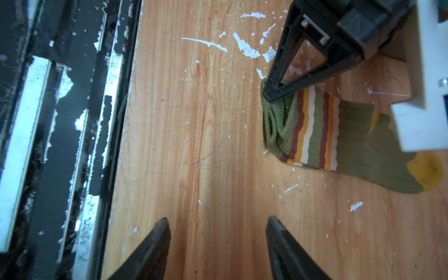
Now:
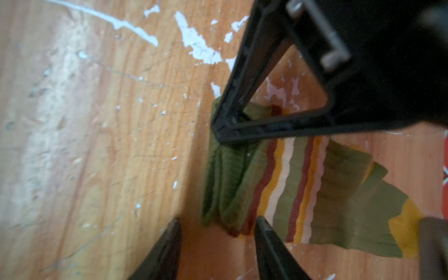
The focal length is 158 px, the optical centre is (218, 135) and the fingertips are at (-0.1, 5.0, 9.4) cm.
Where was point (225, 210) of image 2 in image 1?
[277, 142]
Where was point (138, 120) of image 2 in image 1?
[223, 91]
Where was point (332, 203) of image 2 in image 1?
[350, 144]
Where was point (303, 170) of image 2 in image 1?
[324, 120]
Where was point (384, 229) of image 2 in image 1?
[404, 171]
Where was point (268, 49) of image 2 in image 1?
[293, 44]
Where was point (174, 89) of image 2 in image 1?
[238, 74]
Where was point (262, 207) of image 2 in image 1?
[299, 143]
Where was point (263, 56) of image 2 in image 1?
[290, 48]
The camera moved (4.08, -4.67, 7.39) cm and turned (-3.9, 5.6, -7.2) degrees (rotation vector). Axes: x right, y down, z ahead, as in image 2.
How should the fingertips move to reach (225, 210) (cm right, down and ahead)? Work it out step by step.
Match in image 1: (277, 142)
Lens distortion: small
Without the rotation = (277, 142) rotated by (3.9, -5.6, 7.2) degrees = (259, 137)
Shift in y = 137 - 210 = -73 px
Pixels from centre = 137 - 135 = 2 px
Depth = (focal length * move down - pixels from centre * move ahead) / shift = (158 * (-4.67) - 2 * 7.39) / (-73) = (-737.86 - 14.78) / (-73) = -752.64 / (-73) = 10.3 cm
Right of the camera ~ 0.4 cm
Down from the camera ~ 4.6 cm
Offset = (right, down, depth) - fingertips = (0.4, 4.6, 10.3) - (-0.1, 5.0, 9.4) = (0.5, -0.4, 0.9) cm
Would the fingertips close on that exact spot? maybe
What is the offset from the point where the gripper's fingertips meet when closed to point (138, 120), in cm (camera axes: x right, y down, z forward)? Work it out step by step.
Match in image 1: (223, 91)
Lens distortion: small
Without the rotation = (223, 91) rotated by (3.9, -5.6, 7.2) degrees = (214, 79)
Shift in x = 214 - 138 = 76 px
Pixels from centre = 214 - 218 = -4 px
Depth = (focal length * move right - pixels from centre * move ahead) / shift = (158 * 4.08 - (-4) * 7.39) / 76 = (644.64 - (-29.56)) / 76 = 674.2 / 76 = 8.9 cm
Right of the camera = (x - centre x) * depth / focal length = (138 - 218) * 8.9 / 158 = -4.5 cm
Down from the camera = (y - centre y) * depth / focal length = (120 - 135) * 8.9 / 158 = -0.8 cm
Offset = (right, down, depth) - fingertips = (-4.5, -0.8, 8.9) - (-0.1, 5.0, 9.4) = (-4.4, -5.8, -0.5) cm
Would the fingertips close on that exact spot? no
